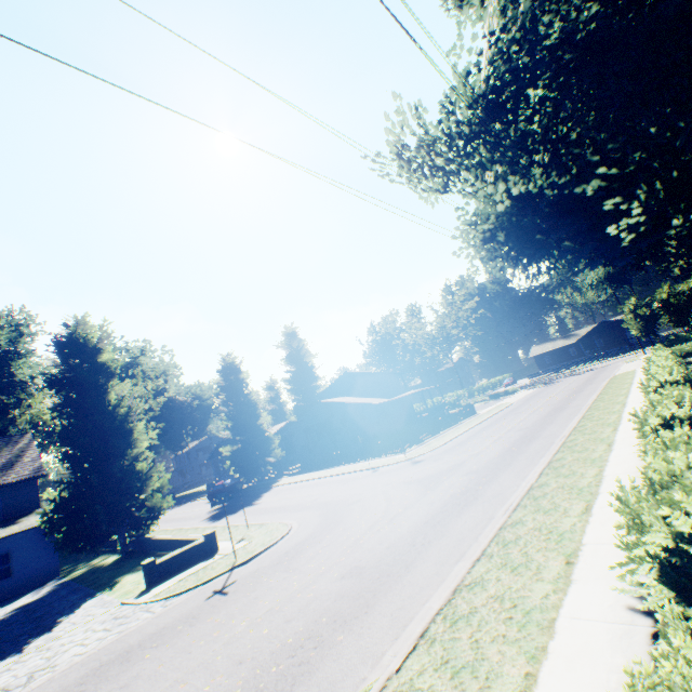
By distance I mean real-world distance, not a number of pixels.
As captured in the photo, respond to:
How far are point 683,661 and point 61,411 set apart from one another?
2740cm

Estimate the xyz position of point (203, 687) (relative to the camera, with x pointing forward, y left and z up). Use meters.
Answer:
(6.36, 2.61, -6.27)

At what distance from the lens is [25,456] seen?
28.2 m

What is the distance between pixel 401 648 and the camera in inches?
226

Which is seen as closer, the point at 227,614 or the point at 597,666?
the point at 597,666

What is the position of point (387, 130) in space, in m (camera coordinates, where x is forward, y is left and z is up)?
(11.77, -1.42, 7.34)

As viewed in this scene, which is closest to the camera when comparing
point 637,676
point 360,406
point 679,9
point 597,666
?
point 637,676

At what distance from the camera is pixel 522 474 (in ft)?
41.6

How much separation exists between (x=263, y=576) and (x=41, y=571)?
2101 cm

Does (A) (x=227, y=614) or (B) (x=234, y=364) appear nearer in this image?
(A) (x=227, y=614)

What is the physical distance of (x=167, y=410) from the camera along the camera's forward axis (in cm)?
5934

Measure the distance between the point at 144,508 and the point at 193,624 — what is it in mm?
14891

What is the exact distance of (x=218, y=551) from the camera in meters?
15.1

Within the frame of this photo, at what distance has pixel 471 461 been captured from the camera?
17109mm

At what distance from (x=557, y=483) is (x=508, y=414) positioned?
2073 centimetres

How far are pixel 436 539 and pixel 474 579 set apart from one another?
276cm

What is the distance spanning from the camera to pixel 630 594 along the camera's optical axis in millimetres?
4875

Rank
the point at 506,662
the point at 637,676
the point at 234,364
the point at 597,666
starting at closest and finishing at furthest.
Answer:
the point at 637,676 → the point at 597,666 → the point at 506,662 → the point at 234,364

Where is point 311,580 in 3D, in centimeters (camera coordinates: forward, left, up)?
(942, 93, -637)

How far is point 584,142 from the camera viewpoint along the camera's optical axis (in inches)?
424

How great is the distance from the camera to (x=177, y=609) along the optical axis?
10.4 meters

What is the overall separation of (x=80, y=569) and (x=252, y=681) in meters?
23.8

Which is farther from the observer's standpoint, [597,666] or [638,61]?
[638,61]
